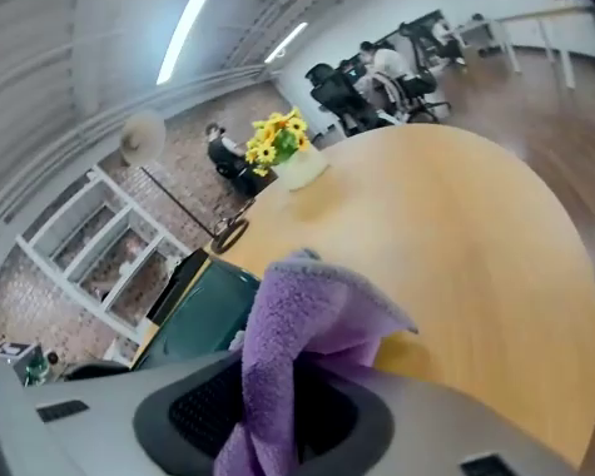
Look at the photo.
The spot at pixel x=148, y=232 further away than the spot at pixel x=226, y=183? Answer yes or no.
No.

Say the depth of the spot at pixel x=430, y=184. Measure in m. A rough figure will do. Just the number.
0.2

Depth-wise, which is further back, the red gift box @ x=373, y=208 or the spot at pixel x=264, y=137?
Not visible.

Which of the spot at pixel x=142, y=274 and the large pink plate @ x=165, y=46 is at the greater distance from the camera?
Not found.

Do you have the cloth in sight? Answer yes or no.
Yes.

